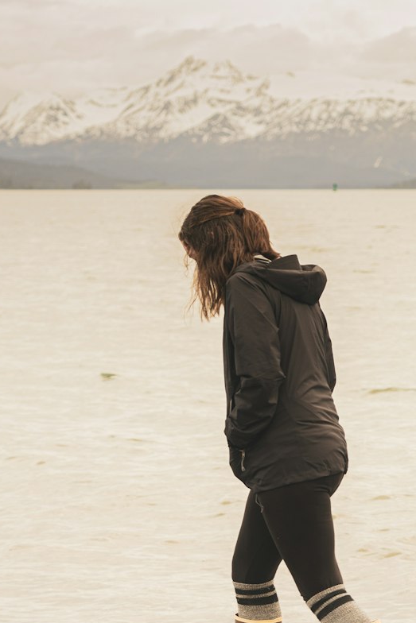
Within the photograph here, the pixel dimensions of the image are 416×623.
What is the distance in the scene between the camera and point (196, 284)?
6.85 metres

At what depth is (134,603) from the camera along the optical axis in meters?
11.6

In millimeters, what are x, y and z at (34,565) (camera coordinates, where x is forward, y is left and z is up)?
(12950, 1732, -2536)

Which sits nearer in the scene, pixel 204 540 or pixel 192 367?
pixel 204 540

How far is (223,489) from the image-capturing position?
53.5 feet

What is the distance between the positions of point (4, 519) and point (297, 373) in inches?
360

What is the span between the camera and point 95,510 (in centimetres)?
1535

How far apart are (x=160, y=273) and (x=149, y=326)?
26468mm

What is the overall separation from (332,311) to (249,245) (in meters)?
37.7

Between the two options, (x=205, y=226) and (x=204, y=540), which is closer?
(x=205, y=226)

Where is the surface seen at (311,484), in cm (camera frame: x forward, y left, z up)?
(651, -53, -88)

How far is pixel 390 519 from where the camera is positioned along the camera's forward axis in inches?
579

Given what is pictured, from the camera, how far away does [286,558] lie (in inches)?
264

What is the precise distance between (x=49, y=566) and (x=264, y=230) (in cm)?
719

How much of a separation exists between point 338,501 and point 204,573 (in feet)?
11.4

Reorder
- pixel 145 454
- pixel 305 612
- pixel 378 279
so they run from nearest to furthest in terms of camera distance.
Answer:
pixel 305 612 < pixel 145 454 < pixel 378 279

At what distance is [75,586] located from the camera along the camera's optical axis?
12.2 meters

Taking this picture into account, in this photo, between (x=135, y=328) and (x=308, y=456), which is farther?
(x=135, y=328)

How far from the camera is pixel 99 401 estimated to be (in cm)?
2390

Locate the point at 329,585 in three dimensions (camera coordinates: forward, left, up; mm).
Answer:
(6728, -641, -1435)

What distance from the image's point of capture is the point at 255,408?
21.1 feet

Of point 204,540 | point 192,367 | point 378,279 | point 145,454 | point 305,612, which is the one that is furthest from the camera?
point 378,279

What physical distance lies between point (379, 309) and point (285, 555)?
37.9 meters
